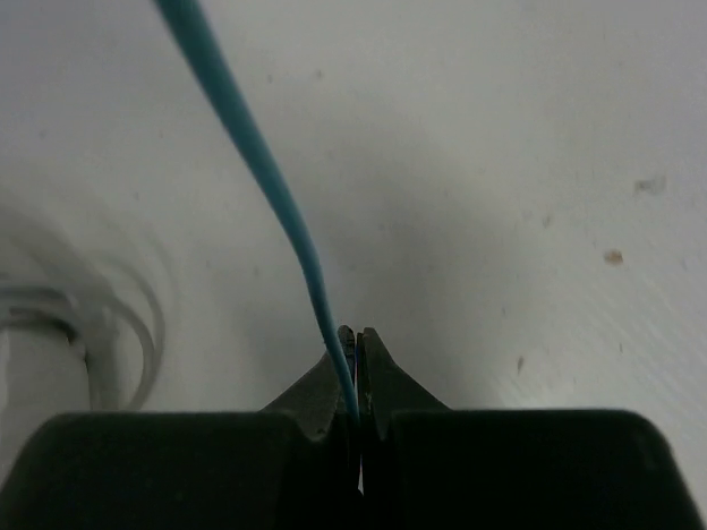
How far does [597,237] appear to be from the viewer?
146mm

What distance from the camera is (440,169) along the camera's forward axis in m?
0.161

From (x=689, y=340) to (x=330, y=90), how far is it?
152 millimetres

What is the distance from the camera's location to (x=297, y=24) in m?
0.182

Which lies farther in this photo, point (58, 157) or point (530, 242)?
point (58, 157)

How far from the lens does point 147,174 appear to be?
0.609 feet

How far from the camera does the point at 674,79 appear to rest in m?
0.149

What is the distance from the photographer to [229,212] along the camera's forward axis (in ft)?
0.576

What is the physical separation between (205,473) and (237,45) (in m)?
0.192

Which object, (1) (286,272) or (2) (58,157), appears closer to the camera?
(1) (286,272)

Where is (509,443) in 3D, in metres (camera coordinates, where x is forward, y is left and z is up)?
(0.032, -0.011, -0.013)

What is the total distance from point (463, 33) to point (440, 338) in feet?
0.374

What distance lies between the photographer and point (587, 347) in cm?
14.2

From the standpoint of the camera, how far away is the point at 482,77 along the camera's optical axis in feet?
0.534

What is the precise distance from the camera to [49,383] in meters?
0.143

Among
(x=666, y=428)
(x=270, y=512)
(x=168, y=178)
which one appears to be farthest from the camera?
(x=168, y=178)

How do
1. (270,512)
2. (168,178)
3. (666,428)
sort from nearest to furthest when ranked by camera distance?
(270,512) < (666,428) < (168,178)

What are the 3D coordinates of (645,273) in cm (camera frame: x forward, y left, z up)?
(14.2, -9.5, -0.3)

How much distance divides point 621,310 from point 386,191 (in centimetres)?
8.8

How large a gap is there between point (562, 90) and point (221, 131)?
0.130 metres

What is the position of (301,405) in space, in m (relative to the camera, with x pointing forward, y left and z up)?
(0.081, 0.009, -0.026)

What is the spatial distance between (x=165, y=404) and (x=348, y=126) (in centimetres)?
12.7
